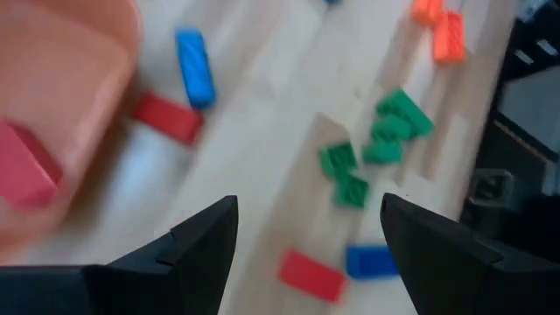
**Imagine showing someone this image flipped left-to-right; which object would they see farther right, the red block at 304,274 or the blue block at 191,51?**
the blue block

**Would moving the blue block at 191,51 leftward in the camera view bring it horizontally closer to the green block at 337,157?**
no

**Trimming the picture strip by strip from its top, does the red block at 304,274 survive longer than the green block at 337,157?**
yes

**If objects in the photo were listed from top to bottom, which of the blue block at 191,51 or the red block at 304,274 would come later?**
the red block

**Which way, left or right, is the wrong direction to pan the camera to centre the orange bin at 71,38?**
right

